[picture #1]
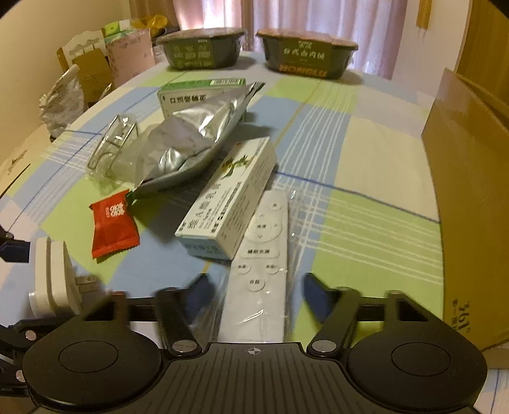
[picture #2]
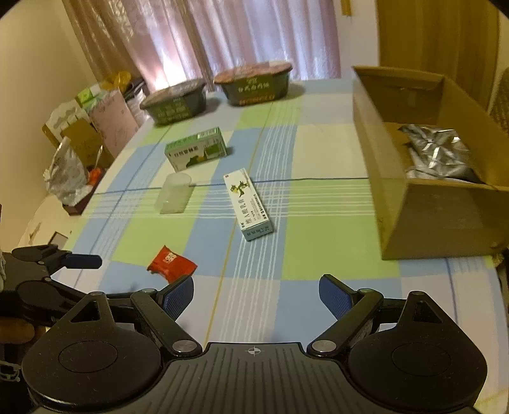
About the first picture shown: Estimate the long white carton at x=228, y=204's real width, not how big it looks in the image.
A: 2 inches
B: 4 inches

A

